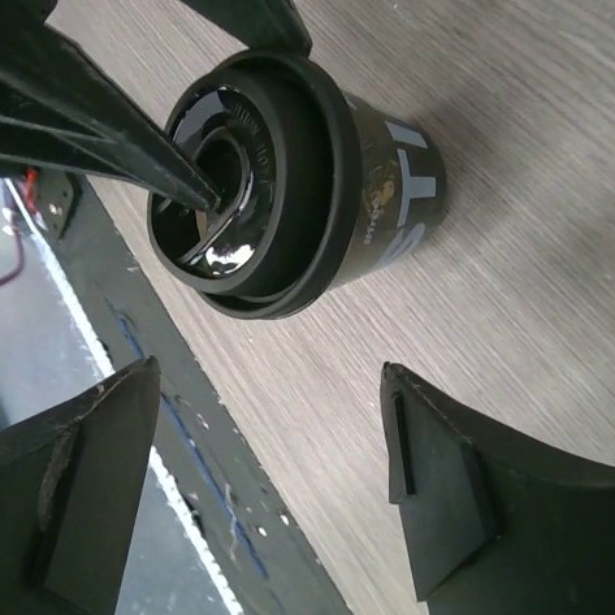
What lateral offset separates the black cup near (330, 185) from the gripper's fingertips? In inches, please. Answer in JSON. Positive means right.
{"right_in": 0.7}
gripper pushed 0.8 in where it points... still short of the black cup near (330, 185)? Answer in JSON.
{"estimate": true}
